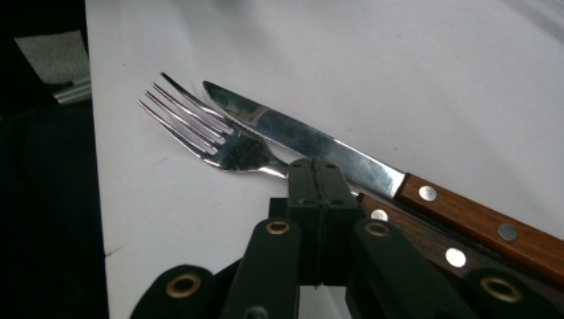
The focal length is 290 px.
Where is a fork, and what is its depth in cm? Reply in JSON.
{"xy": [233, 149], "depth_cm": 13.2}
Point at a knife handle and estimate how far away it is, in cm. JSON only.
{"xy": [530, 249], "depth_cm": 9.3}
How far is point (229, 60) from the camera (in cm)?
16.5
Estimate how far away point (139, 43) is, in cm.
18.2
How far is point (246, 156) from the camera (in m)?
0.130
